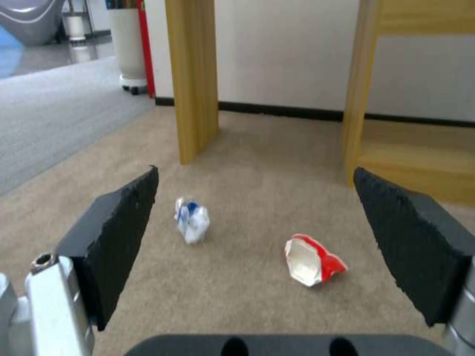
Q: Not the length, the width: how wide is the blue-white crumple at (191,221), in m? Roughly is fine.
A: 0.10
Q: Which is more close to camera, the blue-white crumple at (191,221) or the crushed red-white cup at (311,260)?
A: crushed red-white cup
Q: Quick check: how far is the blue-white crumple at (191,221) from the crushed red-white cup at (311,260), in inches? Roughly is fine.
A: 13
